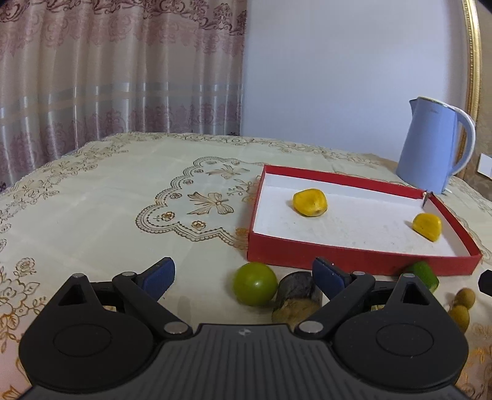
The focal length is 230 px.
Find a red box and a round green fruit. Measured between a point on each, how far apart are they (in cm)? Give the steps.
Red box: at (353, 258), depth ≈ 19.3 cm
Round green fruit: at (254, 284), depth ≈ 15.9 cm
Difference across the image ≈ 9.4 cm
Depth difference = 19.3 - 15.9 = 3.4 cm
Distance = √(difference across the image² + depth difference²) = √(9.4² + 3.4²) = 10.0 cm
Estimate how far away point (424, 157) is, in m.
0.43
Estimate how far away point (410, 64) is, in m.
0.75
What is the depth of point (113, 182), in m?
0.35
